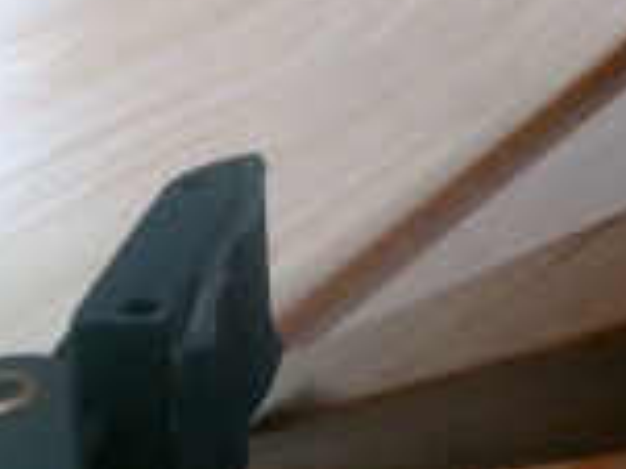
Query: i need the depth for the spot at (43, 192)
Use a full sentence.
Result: The spot at (43, 192) appears at a camera distance of 309 mm.
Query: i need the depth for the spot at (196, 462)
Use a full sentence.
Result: The spot at (196, 462) appears at a camera distance of 83 mm.
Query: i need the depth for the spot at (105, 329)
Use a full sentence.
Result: The spot at (105, 329) appears at a camera distance of 76 mm.
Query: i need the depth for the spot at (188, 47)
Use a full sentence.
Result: The spot at (188, 47) appears at a camera distance of 379 mm.
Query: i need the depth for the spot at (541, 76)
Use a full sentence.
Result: The spot at (541, 76) appears at a camera distance of 394 mm.
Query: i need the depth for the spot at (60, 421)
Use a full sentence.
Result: The spot at (60, 421) appears at a camera distance of 68 mm.
